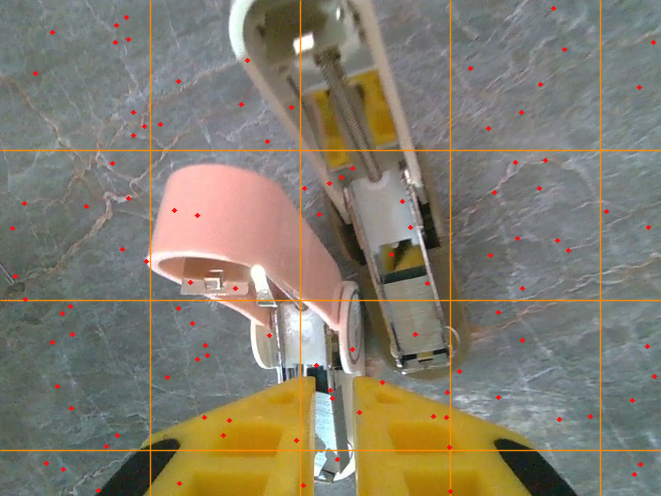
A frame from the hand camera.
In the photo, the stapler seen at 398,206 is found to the right of the gripper.
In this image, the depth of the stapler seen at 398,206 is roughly 10 cm.
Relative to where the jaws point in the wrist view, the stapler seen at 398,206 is 4 cm up.
